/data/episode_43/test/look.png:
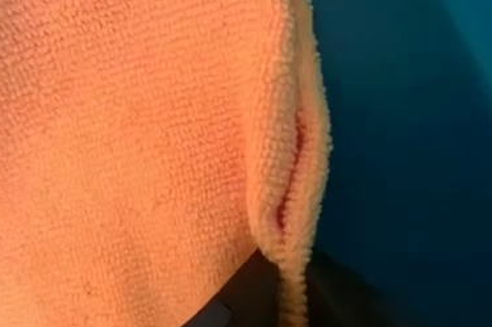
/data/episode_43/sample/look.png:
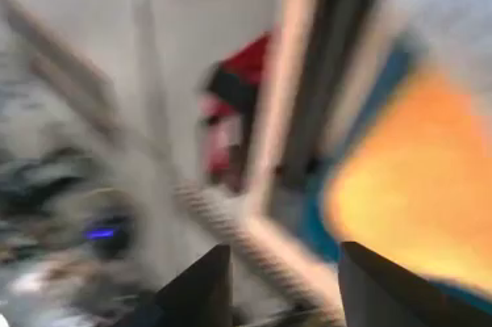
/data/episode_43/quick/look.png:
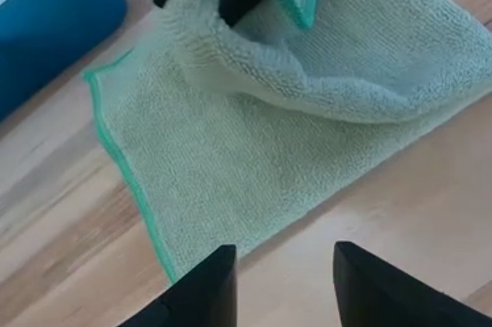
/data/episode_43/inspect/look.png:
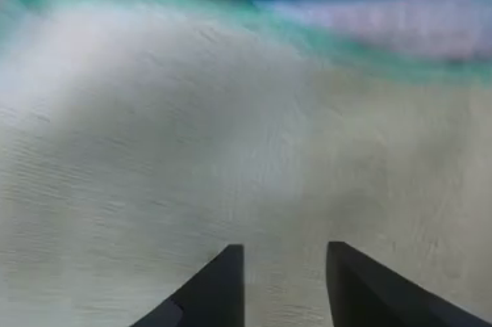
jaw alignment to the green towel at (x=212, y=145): 2.2 cm left, 1.5 cm up
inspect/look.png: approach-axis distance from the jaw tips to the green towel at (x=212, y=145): 6.2 cm
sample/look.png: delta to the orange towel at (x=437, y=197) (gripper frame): 5.1 cm right, 0.7 cm up, 2.9 cm forward
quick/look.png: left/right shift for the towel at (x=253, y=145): 0.5 cm left
